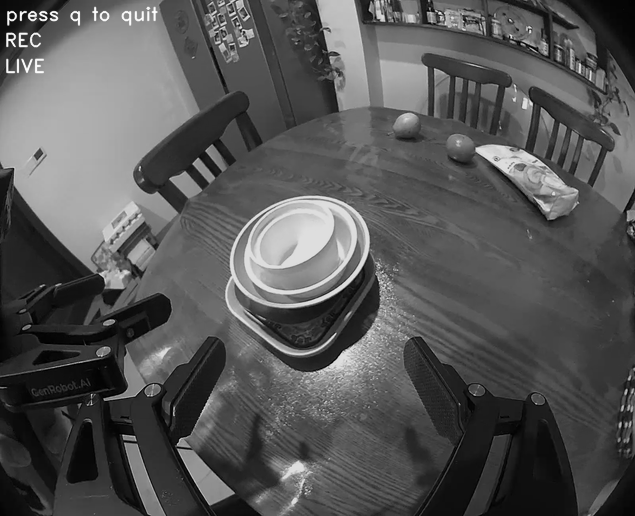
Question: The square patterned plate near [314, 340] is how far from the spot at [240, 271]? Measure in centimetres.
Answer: about 10.2 cm

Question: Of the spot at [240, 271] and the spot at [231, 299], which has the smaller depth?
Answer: the spot at [240, 271]

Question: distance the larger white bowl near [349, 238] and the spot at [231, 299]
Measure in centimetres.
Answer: about 15.3 cm

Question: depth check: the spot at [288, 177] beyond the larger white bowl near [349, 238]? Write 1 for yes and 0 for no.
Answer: 1

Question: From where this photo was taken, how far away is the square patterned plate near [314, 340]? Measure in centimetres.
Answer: about 24.4 cm

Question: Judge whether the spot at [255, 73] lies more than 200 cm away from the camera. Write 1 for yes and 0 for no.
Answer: 0

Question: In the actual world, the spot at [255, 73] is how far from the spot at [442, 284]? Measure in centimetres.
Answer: about 130.3 cm

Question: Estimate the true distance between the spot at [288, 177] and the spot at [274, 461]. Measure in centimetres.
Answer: about 44.7 cm

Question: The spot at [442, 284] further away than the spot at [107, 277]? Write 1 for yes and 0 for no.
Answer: 0

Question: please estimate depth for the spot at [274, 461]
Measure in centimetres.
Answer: about 18.7 cm

